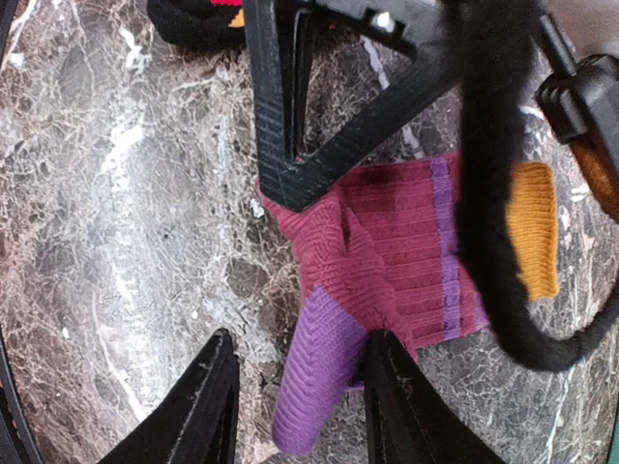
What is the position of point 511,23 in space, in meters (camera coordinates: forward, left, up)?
(0.049, -0.044, 0.043)

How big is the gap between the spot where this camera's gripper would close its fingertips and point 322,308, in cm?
2.0

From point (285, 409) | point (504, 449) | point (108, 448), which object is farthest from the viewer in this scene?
point (504, 449)

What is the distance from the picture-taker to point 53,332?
11.9 centimetres

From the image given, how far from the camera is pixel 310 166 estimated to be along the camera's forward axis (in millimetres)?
93

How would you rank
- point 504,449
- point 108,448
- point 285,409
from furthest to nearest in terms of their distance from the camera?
1. point 504,449
2. point 108,448
3. point 285,409

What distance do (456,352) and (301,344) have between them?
0.100 meters

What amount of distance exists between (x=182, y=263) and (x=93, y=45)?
0.118m

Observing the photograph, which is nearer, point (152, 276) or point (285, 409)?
point (285, 409)

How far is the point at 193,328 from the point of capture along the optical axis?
13.0 centimetres

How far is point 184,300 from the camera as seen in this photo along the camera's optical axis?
13.0cm

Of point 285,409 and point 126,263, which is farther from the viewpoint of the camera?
point 126,263

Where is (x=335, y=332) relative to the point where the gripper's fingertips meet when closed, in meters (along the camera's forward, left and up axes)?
(0.017, -0.010, 0.000)

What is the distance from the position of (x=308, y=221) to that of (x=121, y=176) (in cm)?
8.4

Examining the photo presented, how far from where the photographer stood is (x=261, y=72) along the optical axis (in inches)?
3.17

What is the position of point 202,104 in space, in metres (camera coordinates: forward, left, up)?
(0.133, 0.042, 0.056)

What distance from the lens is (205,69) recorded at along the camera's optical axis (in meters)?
0.134

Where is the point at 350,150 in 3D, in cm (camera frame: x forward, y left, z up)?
(8.6, -1.3, 2.2)

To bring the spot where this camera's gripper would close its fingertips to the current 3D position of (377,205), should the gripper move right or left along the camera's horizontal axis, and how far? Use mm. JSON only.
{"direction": "right", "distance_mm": 32}

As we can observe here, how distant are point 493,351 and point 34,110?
0.894 feet

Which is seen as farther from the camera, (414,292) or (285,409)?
(414,292)

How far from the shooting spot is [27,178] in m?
0.118

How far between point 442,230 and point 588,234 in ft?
0.480

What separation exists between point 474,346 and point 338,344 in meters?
0.103

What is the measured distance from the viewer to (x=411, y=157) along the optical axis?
0.149 meters

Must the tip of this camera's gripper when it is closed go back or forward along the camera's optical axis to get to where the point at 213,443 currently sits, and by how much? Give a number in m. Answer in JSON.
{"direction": "back", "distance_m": 0.017}

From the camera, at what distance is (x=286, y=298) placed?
138 mm
